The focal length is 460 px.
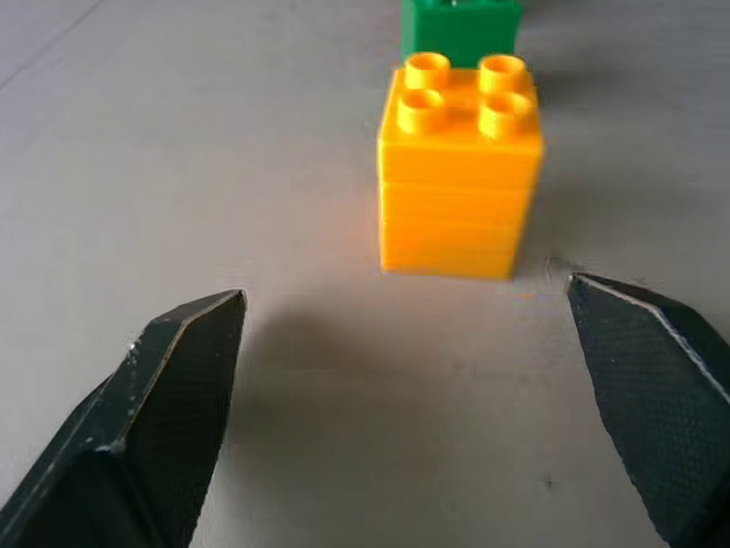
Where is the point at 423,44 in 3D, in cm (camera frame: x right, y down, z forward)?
(1.7, -6.5, 13.0)

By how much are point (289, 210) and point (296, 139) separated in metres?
0.03

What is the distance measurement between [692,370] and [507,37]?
4.10 inches

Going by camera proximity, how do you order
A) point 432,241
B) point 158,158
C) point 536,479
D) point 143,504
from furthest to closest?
point 158,158 > point 432,241 > point 536,479 > point 143,504

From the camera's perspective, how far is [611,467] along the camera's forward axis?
0.273 ft

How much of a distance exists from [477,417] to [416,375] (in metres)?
0.01

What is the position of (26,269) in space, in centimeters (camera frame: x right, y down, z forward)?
(-9.1, -0.1, 12.2)

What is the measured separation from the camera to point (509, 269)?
108 millimetres

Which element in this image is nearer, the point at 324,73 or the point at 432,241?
the point at 432,241

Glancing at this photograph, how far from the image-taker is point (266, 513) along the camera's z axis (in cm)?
7.7

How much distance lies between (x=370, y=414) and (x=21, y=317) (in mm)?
89

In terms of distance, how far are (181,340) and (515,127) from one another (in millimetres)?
69

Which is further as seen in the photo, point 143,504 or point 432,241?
point 432,241

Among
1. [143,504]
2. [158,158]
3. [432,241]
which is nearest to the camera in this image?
[143,504]

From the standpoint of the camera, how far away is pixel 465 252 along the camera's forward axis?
0.345 ft

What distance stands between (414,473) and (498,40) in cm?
11.6

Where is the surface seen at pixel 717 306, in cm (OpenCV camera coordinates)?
(7.9, 0.7, 10.1)

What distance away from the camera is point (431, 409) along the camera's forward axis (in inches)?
3.63

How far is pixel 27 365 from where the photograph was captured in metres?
0.10

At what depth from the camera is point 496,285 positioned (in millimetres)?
110

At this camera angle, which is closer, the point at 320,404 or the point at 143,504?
the point at 143,504

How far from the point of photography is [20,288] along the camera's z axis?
117mm

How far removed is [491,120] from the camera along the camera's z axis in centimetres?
8.5
